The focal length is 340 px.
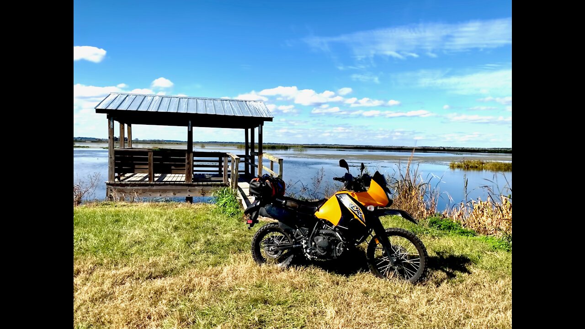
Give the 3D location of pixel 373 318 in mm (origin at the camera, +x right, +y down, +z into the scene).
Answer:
(750, 1429, 3186)

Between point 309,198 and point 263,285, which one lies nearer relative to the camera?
point 263,285

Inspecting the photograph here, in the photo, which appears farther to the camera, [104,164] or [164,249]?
[104,164]

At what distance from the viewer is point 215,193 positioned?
9.67m

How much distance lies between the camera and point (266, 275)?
410 centimetres

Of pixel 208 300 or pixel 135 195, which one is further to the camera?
pixel 135 195

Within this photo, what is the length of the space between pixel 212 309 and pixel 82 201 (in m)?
9.05

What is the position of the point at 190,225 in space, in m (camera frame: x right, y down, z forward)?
(-1.97, 1.17, 6.62)

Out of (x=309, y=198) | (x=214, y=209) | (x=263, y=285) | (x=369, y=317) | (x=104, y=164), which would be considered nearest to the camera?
(x=369, y=317)

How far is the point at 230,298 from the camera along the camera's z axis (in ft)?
11.5

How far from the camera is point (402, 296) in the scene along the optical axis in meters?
3.64

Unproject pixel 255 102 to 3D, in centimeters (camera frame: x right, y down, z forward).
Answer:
(-145, -247, 1355)

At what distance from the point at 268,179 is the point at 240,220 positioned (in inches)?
110

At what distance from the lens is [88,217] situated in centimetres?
704

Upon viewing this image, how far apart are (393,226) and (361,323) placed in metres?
3.96

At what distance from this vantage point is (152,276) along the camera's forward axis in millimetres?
4141

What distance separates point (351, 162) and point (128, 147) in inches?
757

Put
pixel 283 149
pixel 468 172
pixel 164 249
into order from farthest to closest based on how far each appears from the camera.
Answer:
pixel 283 149, pixel 468 172, pixel 164 249

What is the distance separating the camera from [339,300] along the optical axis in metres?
3.50

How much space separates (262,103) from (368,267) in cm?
998

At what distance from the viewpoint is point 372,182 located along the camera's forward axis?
3.93 m

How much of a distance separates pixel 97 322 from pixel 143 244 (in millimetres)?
2350

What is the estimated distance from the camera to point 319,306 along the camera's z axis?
11.1 feet
